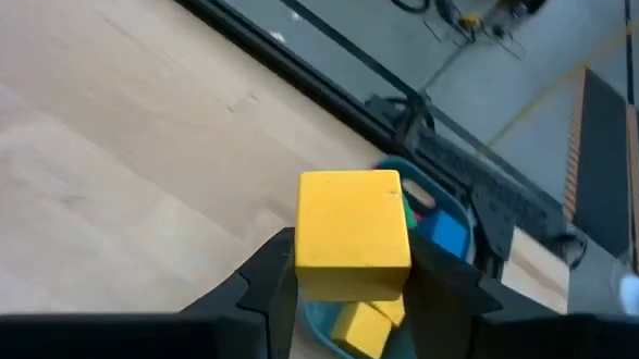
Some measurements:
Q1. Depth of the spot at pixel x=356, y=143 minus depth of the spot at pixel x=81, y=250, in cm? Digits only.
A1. 12.8

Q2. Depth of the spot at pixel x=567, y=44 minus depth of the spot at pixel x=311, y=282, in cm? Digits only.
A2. 257.2

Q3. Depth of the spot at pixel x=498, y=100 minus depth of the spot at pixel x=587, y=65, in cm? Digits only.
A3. -64.0

